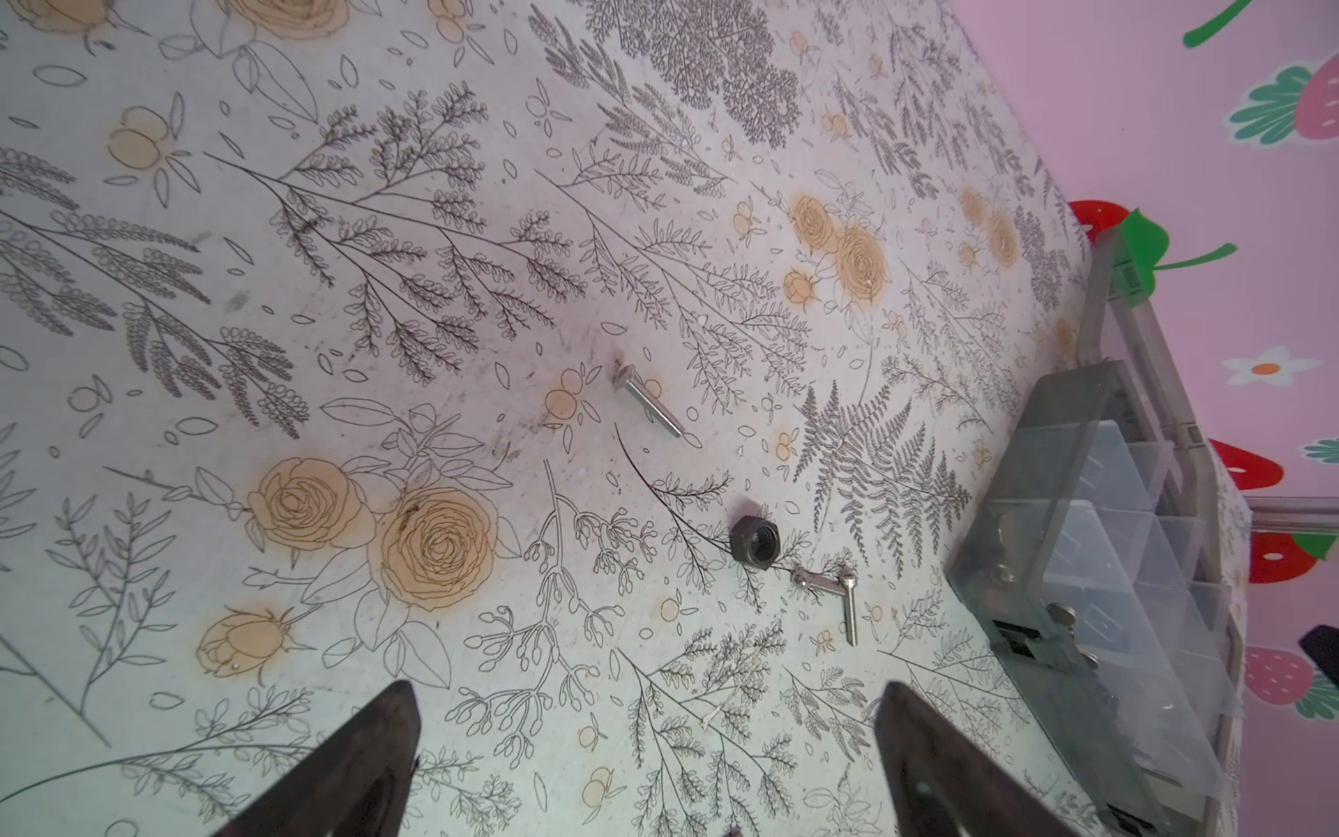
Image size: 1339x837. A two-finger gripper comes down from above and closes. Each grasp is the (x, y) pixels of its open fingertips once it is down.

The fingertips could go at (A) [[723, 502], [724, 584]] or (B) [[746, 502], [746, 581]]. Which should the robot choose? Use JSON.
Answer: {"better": "B", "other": "slips"}

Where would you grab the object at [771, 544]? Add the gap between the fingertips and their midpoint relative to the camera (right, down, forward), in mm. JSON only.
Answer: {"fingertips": [[743, 590], [755, 492]], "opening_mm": 42, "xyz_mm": [44, 47, 219]}

